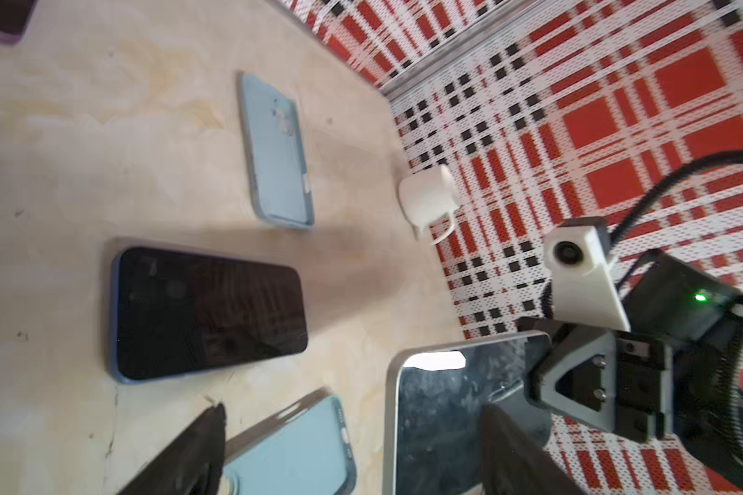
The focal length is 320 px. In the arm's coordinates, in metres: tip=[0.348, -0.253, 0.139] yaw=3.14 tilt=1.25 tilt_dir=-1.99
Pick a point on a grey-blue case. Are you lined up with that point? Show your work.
Grey-blue case: pixel (280, 188)
Where the gripper would land if lowered straight down: (142, 448)
Offset right in the picture ≈ 0.061 m
Offset up in the picture ≈ 0.211 m
Picture right, in the arm's axes = (cos(yaw), sin(yaw)) = (cos(3.14), sin(3.14)) = (-1.000, 0.002)
Picture up, in the arm's axes = (-sin(yaw), cos(yaw)) = (-0.002, -1.000)
Move = offset right × picture right + offset up × picture up = 0.061 × (-1.000, 0.002) + 0.211 × (-0.002, -1.000) = (-0.061, -0.211) m
Goal = tip + move = (0.348, -0.253) + (-0.061, -0.211) = (0.287, -0.464) m
Distance to move = √((-0.061)² + (-0.211)²) = 0.220 m
Lined up (within 0.02 m)? 0.220 ≥ 0.02, so no
